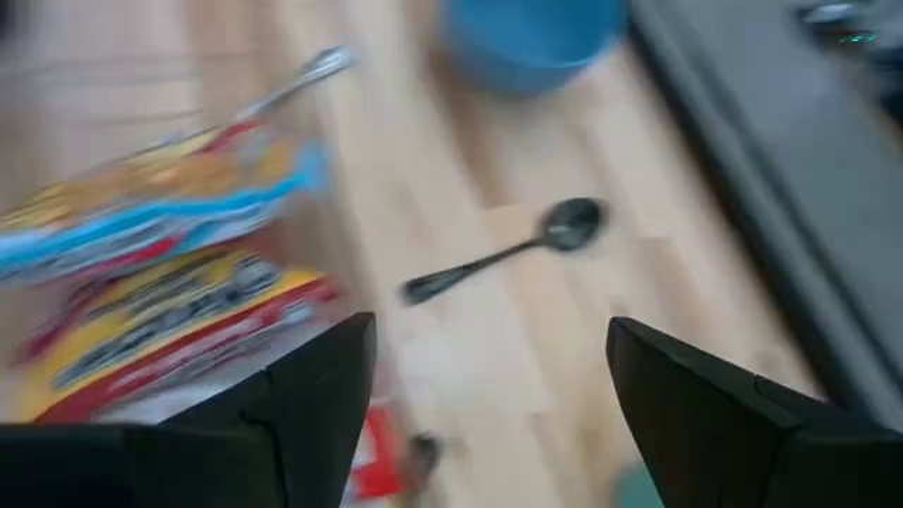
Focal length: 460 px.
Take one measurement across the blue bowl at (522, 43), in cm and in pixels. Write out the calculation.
True size: about 12.3 cm
Edge pixels: (447, 47), (604, 47)
Size in pixels = 604 - 447 = 157 px
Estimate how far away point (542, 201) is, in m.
0.37
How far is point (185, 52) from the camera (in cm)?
33.4
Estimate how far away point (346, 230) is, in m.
0.32
